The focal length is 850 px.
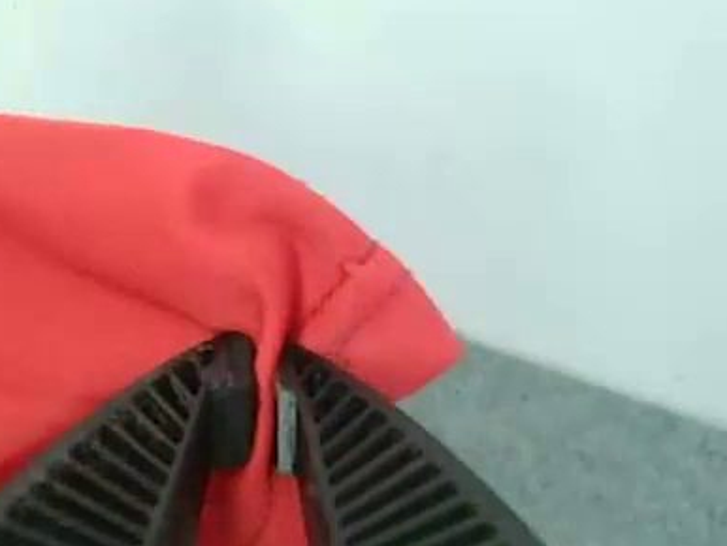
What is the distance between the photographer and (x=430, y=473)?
0.10 metres

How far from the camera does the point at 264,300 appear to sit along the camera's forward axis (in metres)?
0.14

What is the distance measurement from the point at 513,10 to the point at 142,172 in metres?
0.38

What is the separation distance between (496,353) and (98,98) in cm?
32.7

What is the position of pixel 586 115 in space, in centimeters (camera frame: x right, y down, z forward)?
(13.2, -9.3, 50.6)

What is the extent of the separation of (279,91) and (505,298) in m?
0.21

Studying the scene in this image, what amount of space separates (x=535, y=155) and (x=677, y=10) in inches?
4.49

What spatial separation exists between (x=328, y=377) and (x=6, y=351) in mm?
68

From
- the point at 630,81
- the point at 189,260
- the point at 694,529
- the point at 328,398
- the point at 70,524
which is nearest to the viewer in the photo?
the point at 70,524

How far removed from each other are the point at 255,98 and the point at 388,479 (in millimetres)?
449

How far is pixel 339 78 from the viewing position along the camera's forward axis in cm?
51.0

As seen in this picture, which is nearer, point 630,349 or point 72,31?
point 72,31

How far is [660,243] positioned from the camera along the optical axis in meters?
0.56

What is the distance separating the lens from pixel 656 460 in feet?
1.99

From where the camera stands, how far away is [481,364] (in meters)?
0.61

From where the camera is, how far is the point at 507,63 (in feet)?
1.61

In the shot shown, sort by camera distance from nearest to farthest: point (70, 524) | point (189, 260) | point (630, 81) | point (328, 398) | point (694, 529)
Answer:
point (70, 524) → point (328, 398) → point (189, 260) → point (630, 81) → point (694, 529)

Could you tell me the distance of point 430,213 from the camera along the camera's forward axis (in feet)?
1.85

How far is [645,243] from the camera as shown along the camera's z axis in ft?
1.83

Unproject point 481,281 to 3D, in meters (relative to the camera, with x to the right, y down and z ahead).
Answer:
(0.081, 0.006, 0.594)

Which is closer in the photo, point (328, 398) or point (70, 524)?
point (70, 524)

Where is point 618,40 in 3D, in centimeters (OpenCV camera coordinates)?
(14.3, -13.0, 47.6)

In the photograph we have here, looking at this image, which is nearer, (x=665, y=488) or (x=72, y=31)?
(x=72, y=31)
